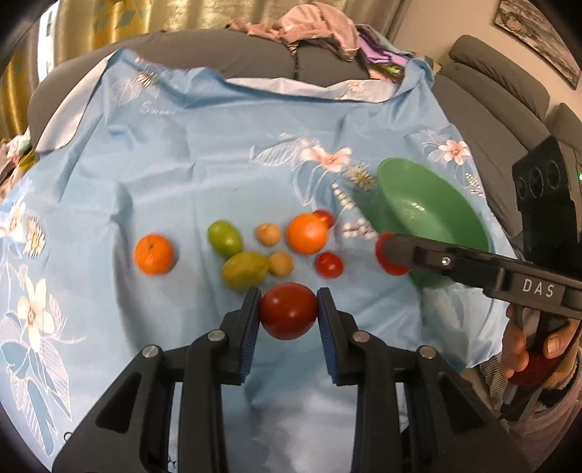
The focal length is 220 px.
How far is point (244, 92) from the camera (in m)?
0.464
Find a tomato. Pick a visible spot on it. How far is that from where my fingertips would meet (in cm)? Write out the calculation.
Where the fingertips would meet: pixel (291, 295), depth: about 13.1 cm
Tomato: pixel (287, 310), depth: about 10.3 cm
Ahead = object depth - fingertip depth = 10.3 - 13.1 = -2.8 cm
Right of the fingertips: about -0.2 cm
Down from the fingertips: about 0.0 cm
Total distance = sqrt(ahead^2 + right^2 + down^2) = sqrt((-2.8)^2 + (-0.2)^2 + 0.0^2) = 2.8 cm
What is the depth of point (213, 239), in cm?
21.3
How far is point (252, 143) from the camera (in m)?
0.350
